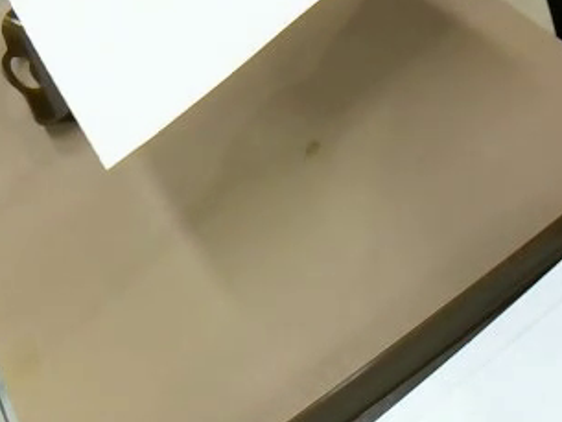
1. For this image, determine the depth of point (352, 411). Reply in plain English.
The estimated depth of point (352, 411) from the camera is 445 millimetres.
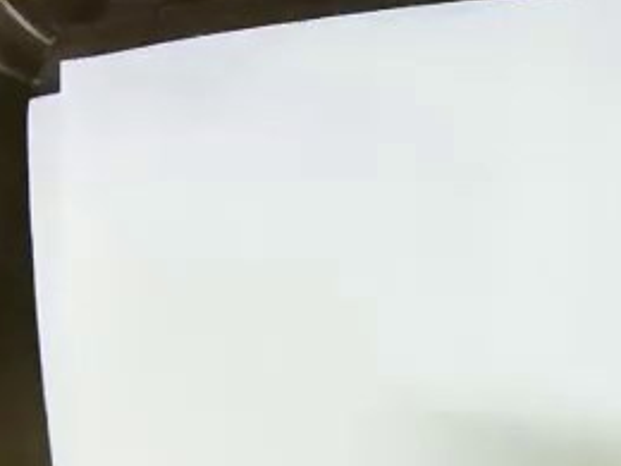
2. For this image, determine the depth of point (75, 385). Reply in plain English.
The estimated depth of point (75, 385) from the camera is 313 millimetres.
